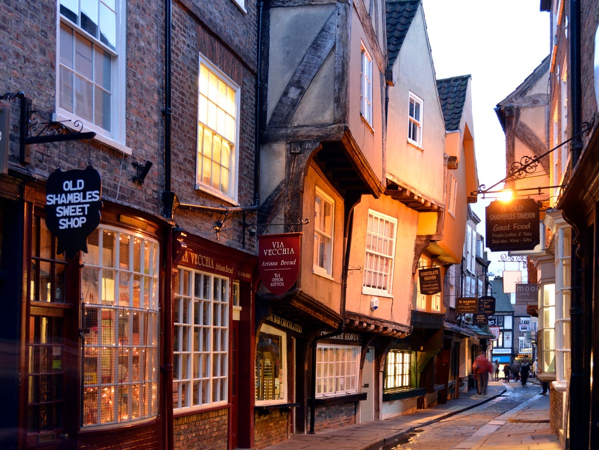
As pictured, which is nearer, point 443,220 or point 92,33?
point 92,33

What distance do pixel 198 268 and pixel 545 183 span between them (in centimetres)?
1267

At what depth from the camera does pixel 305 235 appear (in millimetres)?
14369

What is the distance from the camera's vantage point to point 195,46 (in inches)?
464

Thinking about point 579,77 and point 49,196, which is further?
point 579,77

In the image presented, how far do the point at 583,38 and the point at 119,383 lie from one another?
7.66 metres

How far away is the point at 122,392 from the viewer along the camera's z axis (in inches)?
377

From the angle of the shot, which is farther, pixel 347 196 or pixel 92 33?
pixel 347 196

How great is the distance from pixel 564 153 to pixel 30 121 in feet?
31.4

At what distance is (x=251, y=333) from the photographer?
13.8 metres

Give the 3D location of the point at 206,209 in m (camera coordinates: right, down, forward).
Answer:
(-1.33, -0.22, 11.93)

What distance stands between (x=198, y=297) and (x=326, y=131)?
3.57 m

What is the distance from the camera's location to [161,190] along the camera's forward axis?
10756 mm

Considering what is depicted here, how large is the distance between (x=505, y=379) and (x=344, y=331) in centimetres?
4801

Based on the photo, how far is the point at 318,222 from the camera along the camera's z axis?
1592cm

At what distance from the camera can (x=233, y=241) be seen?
13044 millimetres

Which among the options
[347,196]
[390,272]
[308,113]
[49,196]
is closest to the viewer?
[49,196]

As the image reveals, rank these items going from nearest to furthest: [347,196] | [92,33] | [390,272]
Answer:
[92,33] < [347,196] < [390,272]

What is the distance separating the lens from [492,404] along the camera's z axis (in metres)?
31.5

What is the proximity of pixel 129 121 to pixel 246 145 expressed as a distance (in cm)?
385

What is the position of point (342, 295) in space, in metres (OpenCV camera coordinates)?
(0.91, 1.48, 17.54)

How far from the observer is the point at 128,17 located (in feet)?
32.6

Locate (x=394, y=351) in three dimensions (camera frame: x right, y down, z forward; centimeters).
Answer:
(284, 376, 2501)
